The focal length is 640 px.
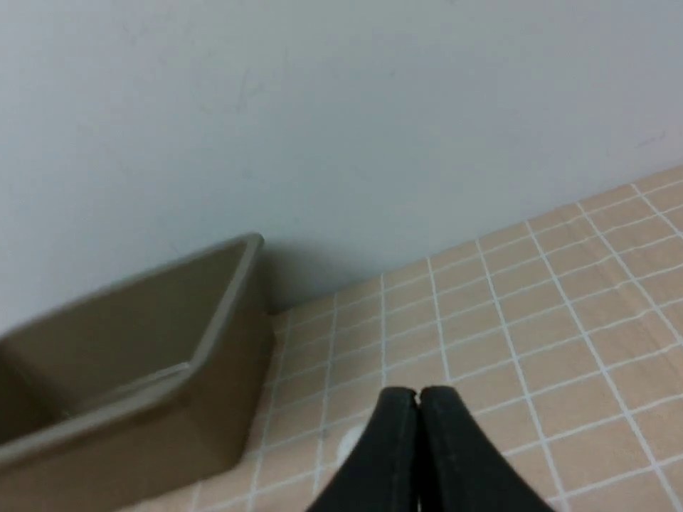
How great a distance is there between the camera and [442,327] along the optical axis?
49.4 centimetres

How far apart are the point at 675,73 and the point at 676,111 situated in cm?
3.2

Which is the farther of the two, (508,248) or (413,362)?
(508,248)

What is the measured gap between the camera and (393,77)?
540 millimetres

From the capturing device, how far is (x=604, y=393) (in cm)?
35.8

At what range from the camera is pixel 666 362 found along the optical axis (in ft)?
1.171

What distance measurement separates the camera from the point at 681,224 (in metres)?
0.470

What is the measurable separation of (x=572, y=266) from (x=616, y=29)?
196 millimetres

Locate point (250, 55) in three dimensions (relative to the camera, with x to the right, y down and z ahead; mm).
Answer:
(-73, -164, 540)

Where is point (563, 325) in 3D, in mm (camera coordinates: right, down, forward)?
(151, 47, 428)

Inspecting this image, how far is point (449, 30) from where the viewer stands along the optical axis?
0.519 meters

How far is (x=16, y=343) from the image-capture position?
0.644 meters

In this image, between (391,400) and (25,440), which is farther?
(25,440)

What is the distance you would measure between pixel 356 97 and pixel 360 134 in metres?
0.032

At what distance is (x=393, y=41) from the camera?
526 millimetres

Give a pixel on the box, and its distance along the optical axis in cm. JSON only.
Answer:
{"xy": [142, 427], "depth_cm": 42.7}

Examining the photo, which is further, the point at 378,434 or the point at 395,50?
the point at 395,50

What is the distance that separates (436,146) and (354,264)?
139mm
